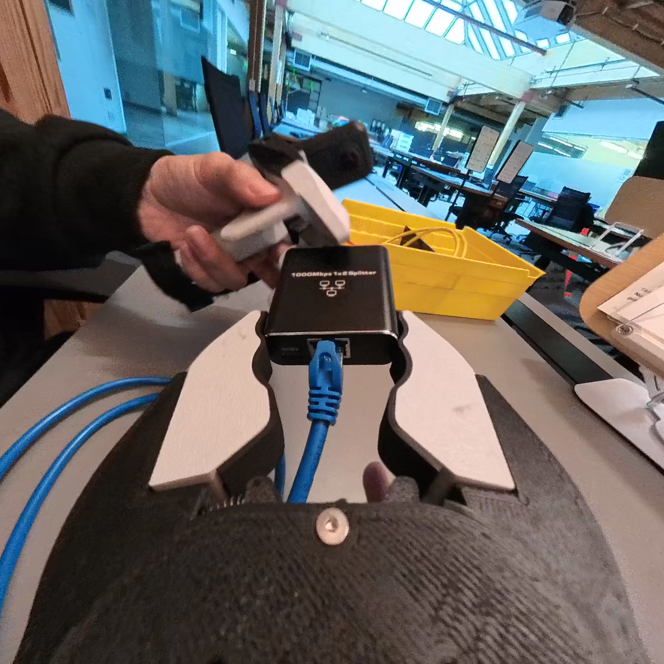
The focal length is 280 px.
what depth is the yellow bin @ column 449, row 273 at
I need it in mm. 391 mm
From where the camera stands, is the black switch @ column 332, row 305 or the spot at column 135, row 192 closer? the black switch @ column 332, row 305
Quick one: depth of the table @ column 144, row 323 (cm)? 27.8 cm
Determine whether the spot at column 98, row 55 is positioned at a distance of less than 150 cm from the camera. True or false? false
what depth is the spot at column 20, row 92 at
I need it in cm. 51.8 cm
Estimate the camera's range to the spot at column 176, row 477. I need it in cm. 6.1 cm
